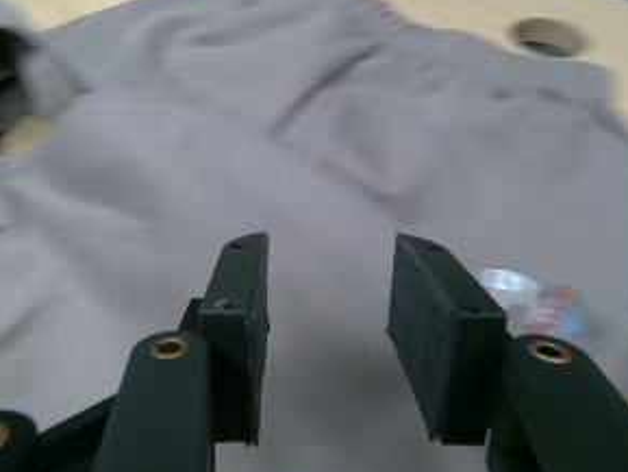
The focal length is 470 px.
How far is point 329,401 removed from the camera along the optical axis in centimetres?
17.7

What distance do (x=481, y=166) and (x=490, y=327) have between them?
194 mm

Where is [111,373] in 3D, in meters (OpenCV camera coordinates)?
(-0.080, 0.054, 0.181)

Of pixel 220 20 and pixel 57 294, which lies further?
pixel 220 20

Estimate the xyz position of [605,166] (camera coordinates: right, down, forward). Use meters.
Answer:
(0.150, -0.036, 0.253)

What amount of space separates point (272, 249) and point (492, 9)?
0.853 ft

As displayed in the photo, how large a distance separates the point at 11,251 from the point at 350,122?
0.187 m

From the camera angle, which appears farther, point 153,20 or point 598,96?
point 153,20

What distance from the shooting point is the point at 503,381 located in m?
0.072

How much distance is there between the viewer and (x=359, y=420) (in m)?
0.173

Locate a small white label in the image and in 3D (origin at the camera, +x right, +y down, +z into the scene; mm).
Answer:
(529, 296), at (91, 26, 206)

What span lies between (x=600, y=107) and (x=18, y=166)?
12.98 inches

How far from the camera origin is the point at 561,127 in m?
0.271

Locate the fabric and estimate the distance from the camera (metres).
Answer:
(259, 159), 0.250 metres

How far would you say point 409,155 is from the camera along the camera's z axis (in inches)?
10.09

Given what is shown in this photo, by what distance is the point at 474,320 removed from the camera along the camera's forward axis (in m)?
0.074

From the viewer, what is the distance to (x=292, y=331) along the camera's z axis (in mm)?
193

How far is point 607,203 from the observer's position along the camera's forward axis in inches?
9.37

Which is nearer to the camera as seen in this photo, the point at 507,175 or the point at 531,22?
the point at 507,175
